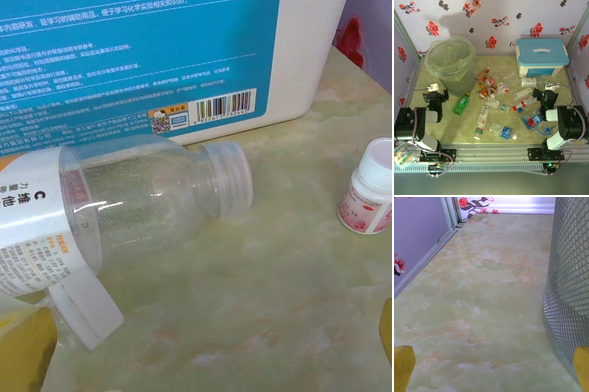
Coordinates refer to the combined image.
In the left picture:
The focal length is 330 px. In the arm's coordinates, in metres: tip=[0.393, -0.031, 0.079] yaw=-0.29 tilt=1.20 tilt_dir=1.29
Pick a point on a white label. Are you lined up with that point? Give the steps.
White label: pixel (11, 220)
Going straight down, the gripper lands at: (222, 382)
Offset right in the picture ≈ -0.082 m
Offset up in the picture ≈ 0.044 m
Picture right, in the arm's axes = (cos(yaw), sin(yaw)) = (cos(-0.29), sin(-0.29)) = (0.958, -0.286)
Picture up, in the arm's axes = (-sin(yaw), cos(yaw)) = (0.286, 0.958)
Move = offset right * picture right + offset up * picture up = -0.082 * (0.958, -0.286) + 0.044 * (0.286, 0.958) = (-0.066, 0.066) m
New position = tip + move = (0.393, -0.031) + (-0.066, 0.066) = (0.327, 0.035) m
Length of the move = sqrt((-0.066)^2 + 0.066^2) = 0.093 m
Lined up (within 0.02 m)? 0.093 >= 0.02, so no
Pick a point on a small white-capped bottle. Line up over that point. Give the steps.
Small white-capped bottle: pixel (378, 185)
Going straight down, the gripper lands at: (222, 382)
Offset right in the picture ≈ 0.082 m
Offset up in the picture ≈ 0.077 m
Picture right, in the arm's axes = (cos(yaw), sin(yaw)) = (cos(-0.29), sin(-0.29)) = (0.958, -0.286)
Picture up, in the arm's axes = (-sin(yaw), cos(yaw)) = (0.286, 0.958)
Move = offset right * picture right + offset up * picture up = 0.082 * (0.958, -0.286) + 0.077 * (0.286, 0.958) = (0.101, 0.050) m
New position = tip + move = (0.393, -0.031) + (0.101, 0.050) = (0.494, 0.019) m
Length of the move = sqrt(0.101^2 + 0.050^2) = 0.113 m
Lined up before the move (within 0.02 m)? 0.113 >= 0.02, so no
